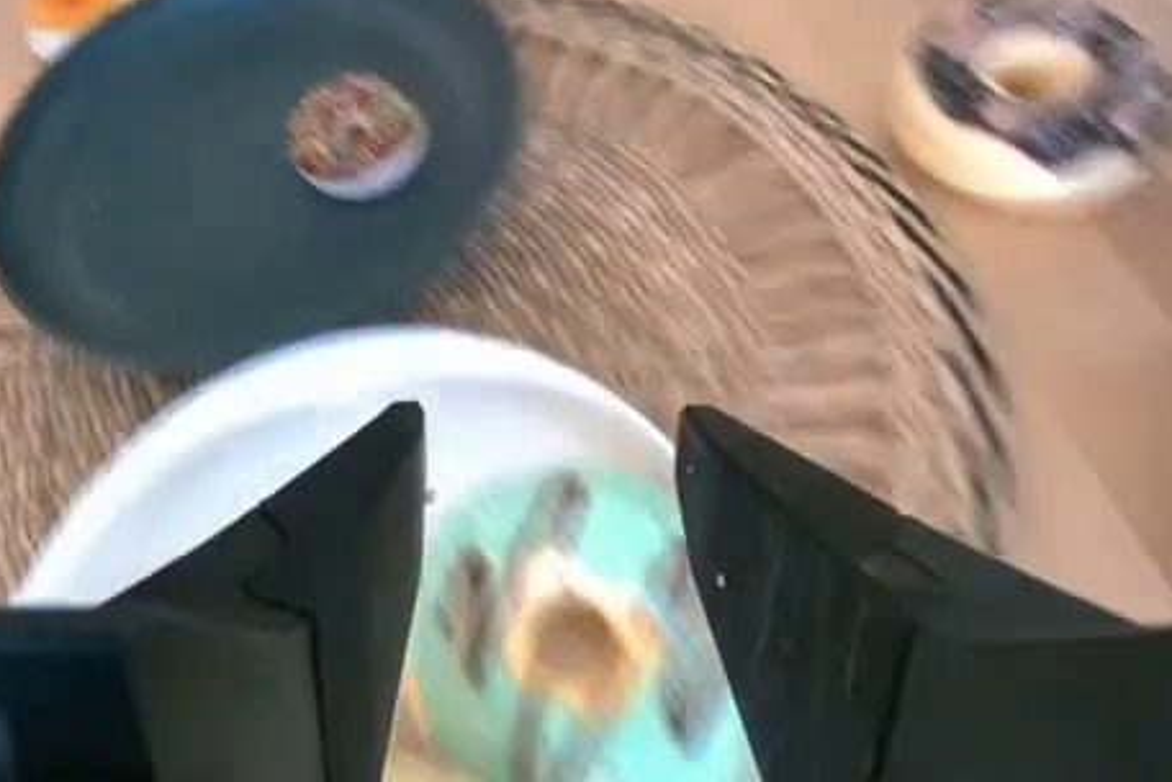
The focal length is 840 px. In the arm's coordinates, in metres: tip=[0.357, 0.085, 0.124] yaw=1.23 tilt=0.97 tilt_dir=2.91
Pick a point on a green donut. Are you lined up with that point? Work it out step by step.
Green donut: at (546, 590)
Going straight down, the gripper lands at: (594, 634)
Error right in the picture ≈ -0.011 m
Error up in the picture ≈ 0.009 m
Picture right, in the arm's axes = (cos(yaw), sin(yaw)) = (cos(1.23), sin(1.23)) = (0.334, 0.942)
Picture up, in the arm's axes = (-sin(yaw), cos(yaw)) = (-0.942, 0.334)
Move = error right × picture right + error up × picture up = -0.011 × (0.334, 0.942) + 0.009 × (-0.942, 0.334) = (-0.012, -0.007) m
Goal = tip + move = (0.357, 0.085) + (-0.012, -0.007) = (0.345, 0.078) m
Distance to move = √((-0.012)² + (-0.007)²) = 0.014 m
Lined up (within 0.02 m)? 0.014 < 0.02, so yes
